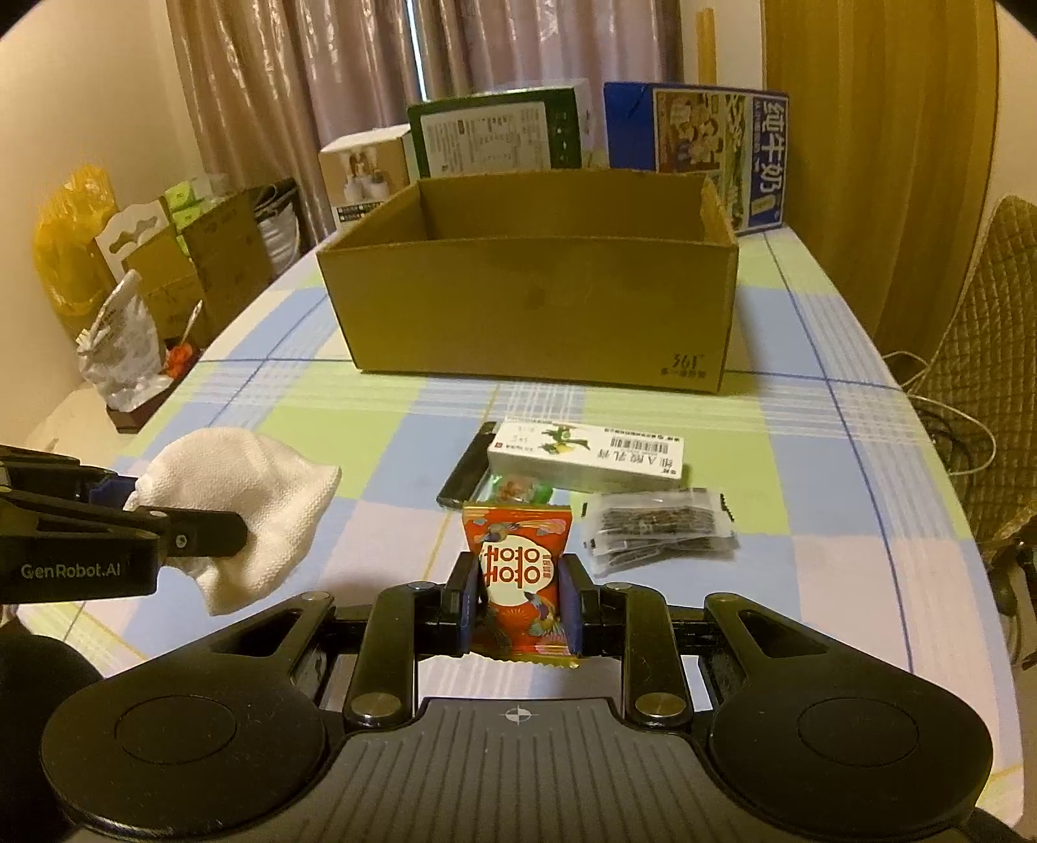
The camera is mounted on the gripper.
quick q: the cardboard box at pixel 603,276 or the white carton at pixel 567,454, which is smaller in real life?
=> white carton
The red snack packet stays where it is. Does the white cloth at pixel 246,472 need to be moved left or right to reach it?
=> right
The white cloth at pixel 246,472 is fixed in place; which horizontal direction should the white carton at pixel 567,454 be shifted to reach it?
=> left
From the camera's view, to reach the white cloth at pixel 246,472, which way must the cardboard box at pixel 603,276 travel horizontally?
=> left
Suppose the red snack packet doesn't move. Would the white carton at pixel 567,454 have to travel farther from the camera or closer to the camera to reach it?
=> closer
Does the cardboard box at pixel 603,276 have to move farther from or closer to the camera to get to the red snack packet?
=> closer
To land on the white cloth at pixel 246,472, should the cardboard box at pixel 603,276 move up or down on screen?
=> down
